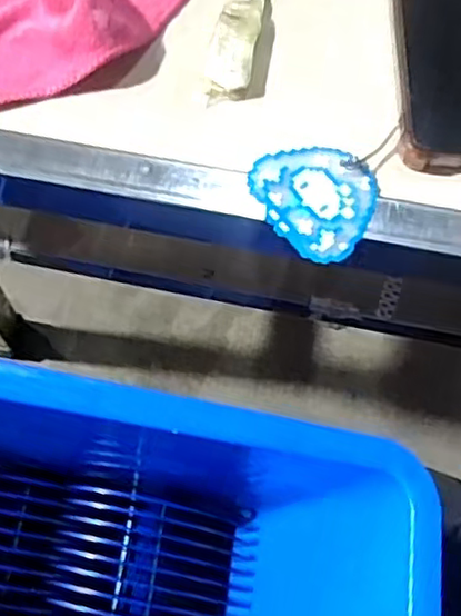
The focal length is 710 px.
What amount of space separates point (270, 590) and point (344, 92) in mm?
366

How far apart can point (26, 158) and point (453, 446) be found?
60.7 centimetres

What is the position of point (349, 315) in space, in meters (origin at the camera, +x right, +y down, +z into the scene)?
(0.083, 0.004, 0.512)

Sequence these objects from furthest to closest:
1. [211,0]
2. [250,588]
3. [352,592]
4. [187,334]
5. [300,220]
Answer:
[187,334], [250,588], [352,592], [211,0], [300,220]

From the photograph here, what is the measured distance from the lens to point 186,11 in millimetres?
386

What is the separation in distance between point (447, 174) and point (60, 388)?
8.72 inches

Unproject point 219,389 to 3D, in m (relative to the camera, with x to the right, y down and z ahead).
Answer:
(-0.014, 0.088, 0.795)

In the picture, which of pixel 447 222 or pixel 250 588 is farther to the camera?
pixel 250 588

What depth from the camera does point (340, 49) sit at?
0.449m

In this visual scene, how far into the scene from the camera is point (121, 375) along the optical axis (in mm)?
796

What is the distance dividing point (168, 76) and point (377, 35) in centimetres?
15.3

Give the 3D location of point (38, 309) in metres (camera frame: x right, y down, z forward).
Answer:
(-0.221, 0.001, 0.807)

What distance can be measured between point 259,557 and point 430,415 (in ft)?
1.017

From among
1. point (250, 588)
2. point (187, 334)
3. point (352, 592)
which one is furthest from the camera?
point (187, 334)

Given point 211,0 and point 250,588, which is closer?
point 211,0

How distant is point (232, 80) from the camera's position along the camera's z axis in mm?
366

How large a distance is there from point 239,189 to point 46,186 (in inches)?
3.82

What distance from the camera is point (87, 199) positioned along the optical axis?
0.353 metres

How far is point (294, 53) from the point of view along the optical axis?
451 mm

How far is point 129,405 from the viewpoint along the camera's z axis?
1.190 feet

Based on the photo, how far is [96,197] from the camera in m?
0.351

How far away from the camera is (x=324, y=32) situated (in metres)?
0.443
